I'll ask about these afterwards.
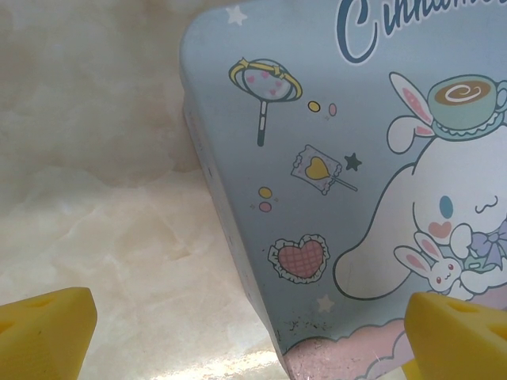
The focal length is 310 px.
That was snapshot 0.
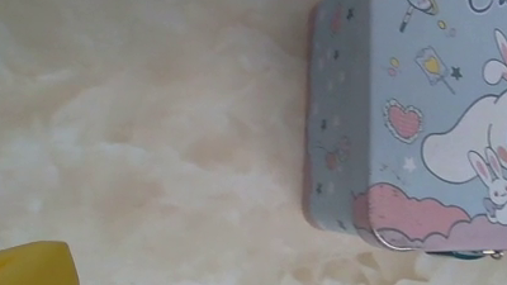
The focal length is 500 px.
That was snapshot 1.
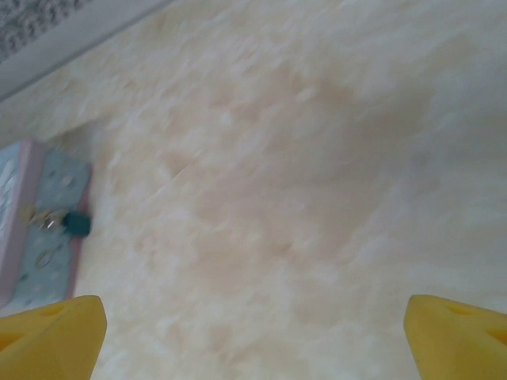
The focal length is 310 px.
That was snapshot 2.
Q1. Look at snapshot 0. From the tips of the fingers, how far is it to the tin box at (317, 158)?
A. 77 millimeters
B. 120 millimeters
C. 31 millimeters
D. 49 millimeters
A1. D

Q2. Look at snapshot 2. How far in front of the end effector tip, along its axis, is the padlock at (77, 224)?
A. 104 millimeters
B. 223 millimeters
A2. B

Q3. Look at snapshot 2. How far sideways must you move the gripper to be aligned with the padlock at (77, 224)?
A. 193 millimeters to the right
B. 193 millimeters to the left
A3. B

